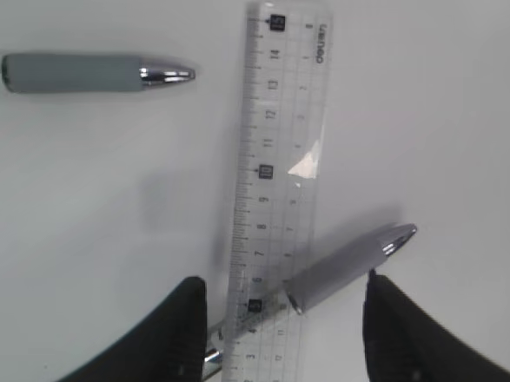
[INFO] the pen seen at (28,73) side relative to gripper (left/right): left
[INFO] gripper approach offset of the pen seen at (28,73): 3.4 cm
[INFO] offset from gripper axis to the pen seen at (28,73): left 7.8 cm, then up 6.0 cm
